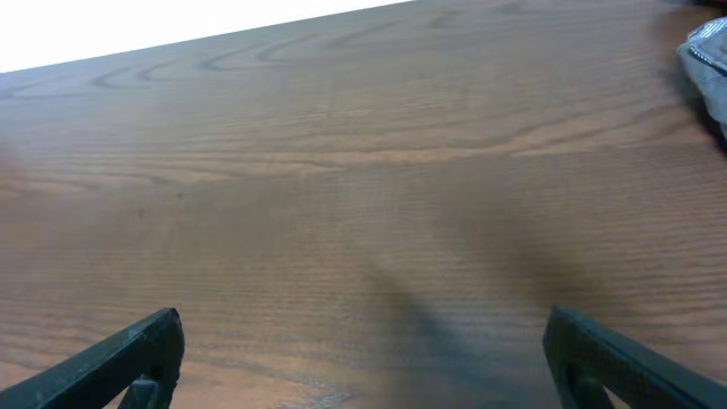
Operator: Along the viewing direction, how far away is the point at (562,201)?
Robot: 25.7 cm
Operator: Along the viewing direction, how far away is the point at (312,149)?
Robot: 35.1 cm
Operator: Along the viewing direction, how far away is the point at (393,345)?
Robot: 21.6 cm
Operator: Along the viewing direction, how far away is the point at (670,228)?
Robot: 22.8 cm
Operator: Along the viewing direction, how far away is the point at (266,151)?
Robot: 36.3 cm
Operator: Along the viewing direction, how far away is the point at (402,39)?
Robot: 45.8 cm
